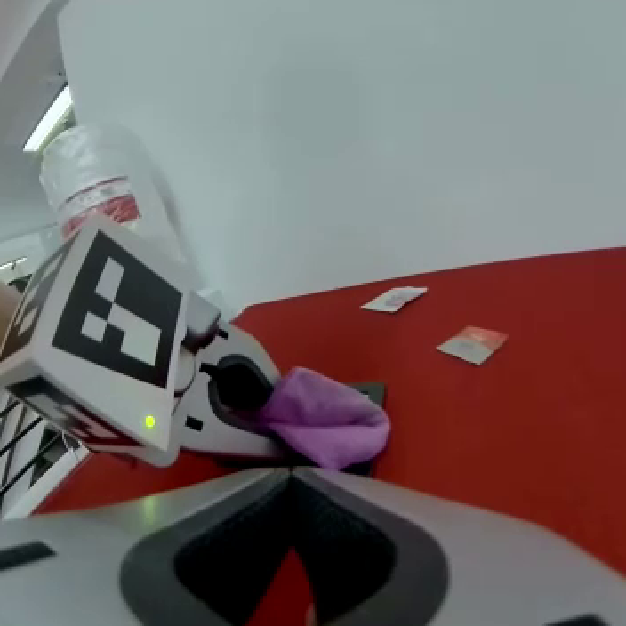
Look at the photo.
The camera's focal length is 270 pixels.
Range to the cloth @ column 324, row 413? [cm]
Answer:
Around 19.0 centimeters.
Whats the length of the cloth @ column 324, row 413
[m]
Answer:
About 0.088 meters.
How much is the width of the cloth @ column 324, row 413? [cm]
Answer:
6.0 centimeters
